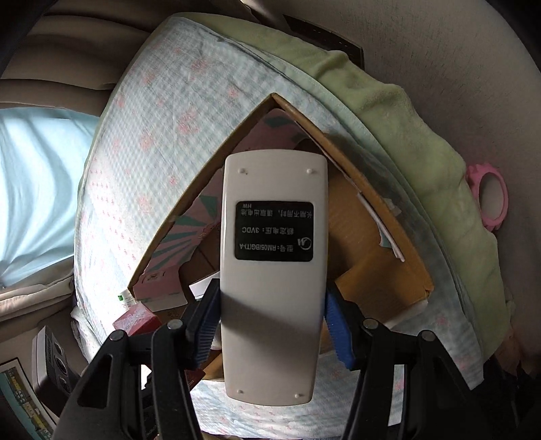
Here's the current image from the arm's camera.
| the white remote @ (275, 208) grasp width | 54 mm |
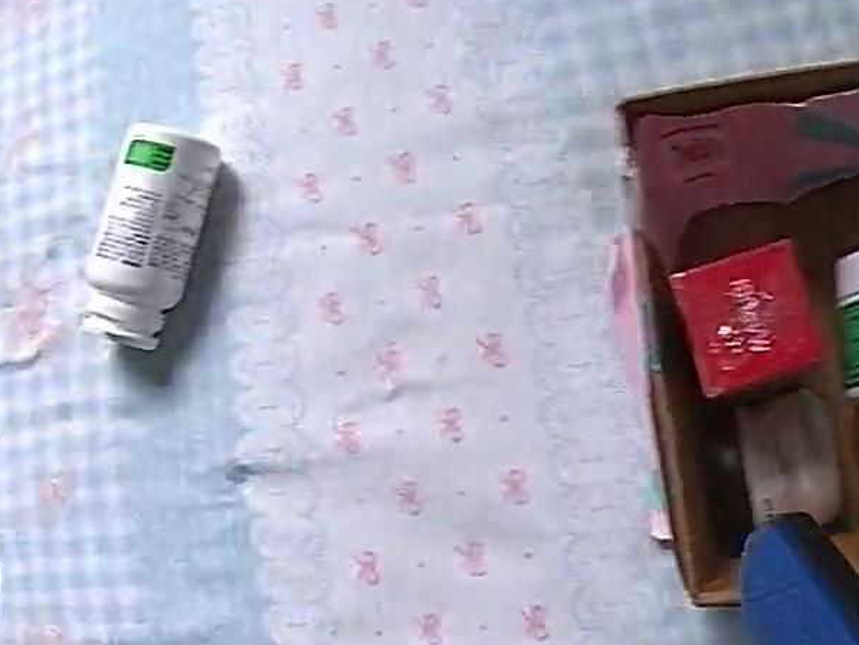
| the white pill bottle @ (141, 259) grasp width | 48 mm |
